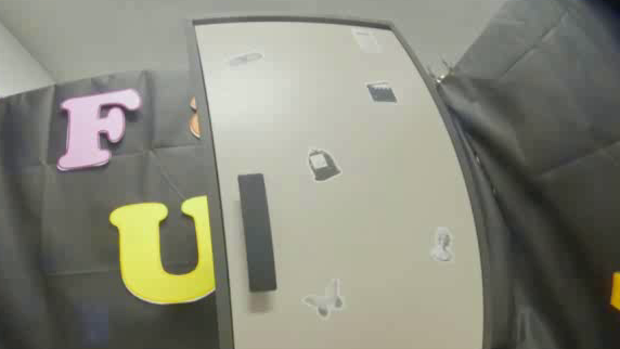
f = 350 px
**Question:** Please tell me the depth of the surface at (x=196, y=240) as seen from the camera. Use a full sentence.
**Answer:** From the viewpoint of this photo, the surface at (x=196, y=240) is 95.6 centimeters away.

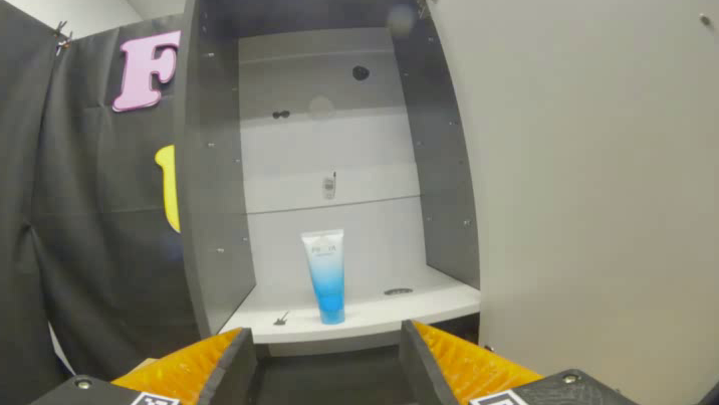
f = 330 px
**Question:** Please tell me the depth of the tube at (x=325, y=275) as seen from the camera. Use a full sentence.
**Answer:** From the viewpoint of this photo, the tube at (x=325, y=275) is 41.2 centimeters away.

